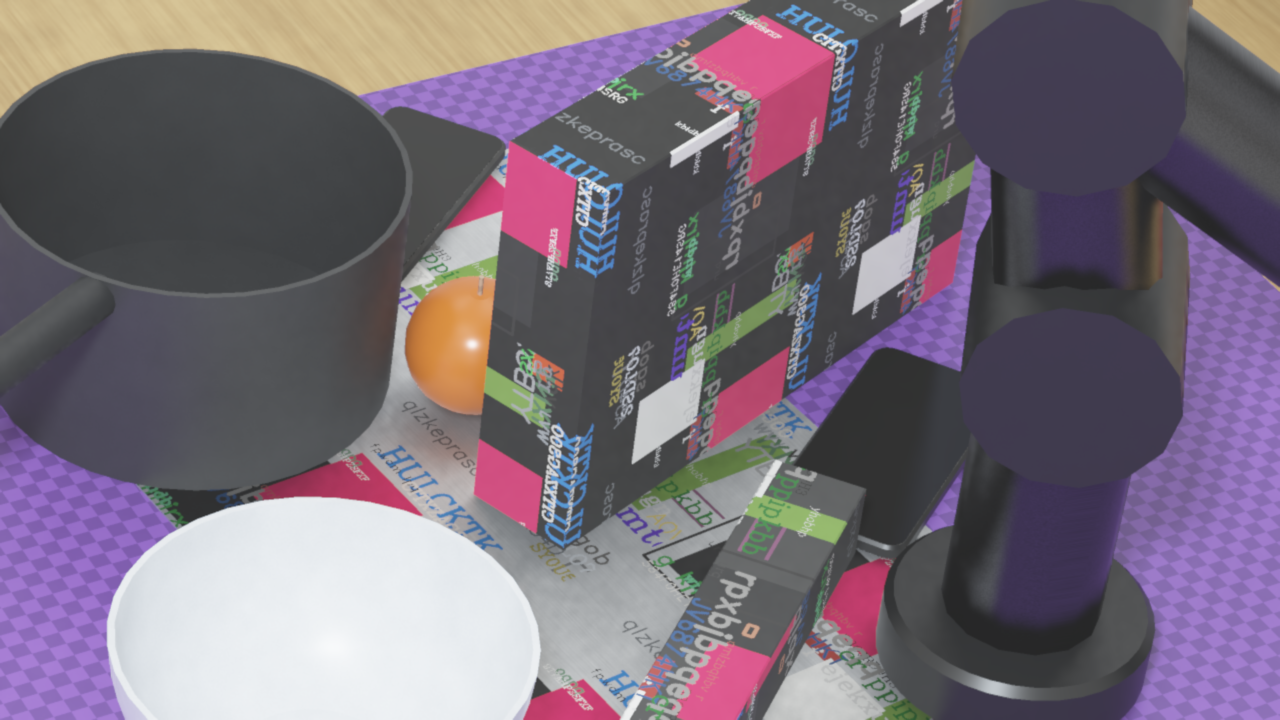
Operator: How far is the spot at pixel (882, 353) from me, looking through this camera, in feet? Reply in plain English.
Robot: 7.0 feet.
Operator: How far is the phone near (893, 445) from where the picture was taken, in feet? Reply in plain English.
Robot: The depth is 6.9 feet.
Operator: What's the depth of the box near (713, 244) in this frame, in feet? Reply in plain English.
Robot: The camera is 6.5 feet from the box near (713, 244).
Operator: Give the depth of the pot near (202, 219) relative to the camera. I need it in feet. Reply in plain English.
Robot: Looks like 7.1 feet.
Operator: What is the distance between the camera and the spot at pixel (865, 129), in feet? Reply in plain English.
Robot: Somewhere near 6.7 feet.
